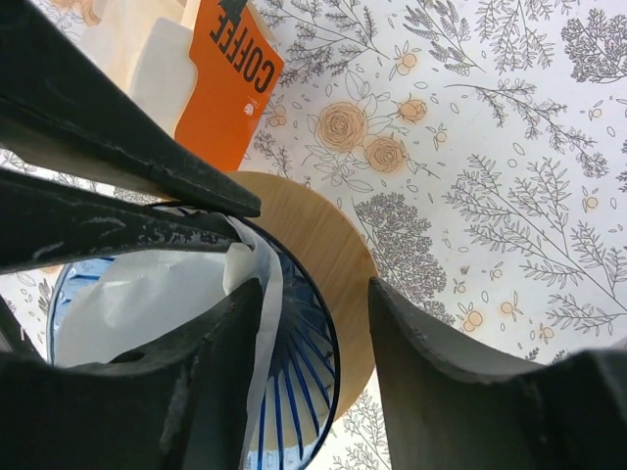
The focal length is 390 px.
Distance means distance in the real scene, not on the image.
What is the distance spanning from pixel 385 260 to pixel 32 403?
10.75 inches

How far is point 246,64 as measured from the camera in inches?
10.48

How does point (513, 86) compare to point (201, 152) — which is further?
point (513, 86)

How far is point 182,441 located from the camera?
2.59 inches

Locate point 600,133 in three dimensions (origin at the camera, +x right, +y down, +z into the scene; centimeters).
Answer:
(20.4, -7.6, 27.3)

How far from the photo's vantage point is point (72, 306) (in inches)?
5.08

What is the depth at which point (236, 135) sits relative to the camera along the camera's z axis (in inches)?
11.55

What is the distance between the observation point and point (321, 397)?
14.8 centimetres

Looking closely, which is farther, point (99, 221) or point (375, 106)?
point (375, 106)

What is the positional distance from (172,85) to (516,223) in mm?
249

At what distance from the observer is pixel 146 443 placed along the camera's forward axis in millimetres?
58

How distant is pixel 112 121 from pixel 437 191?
25.5cm

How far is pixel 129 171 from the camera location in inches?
3.16

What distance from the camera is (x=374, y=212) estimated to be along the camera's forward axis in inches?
11.74

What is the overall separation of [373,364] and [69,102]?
0.137 m

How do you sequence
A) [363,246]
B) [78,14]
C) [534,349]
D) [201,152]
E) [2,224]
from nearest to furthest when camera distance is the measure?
[2,224], [363,246], [201,152], [534,349], [78,14]

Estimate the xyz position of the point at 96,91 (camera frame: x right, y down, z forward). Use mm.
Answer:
(-40, -27, 69)

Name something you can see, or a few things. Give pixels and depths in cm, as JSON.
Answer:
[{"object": "filter", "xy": [138, 295], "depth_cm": 12.8}, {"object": "orange COFFEE label", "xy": [230, 82], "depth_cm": 25.7}]
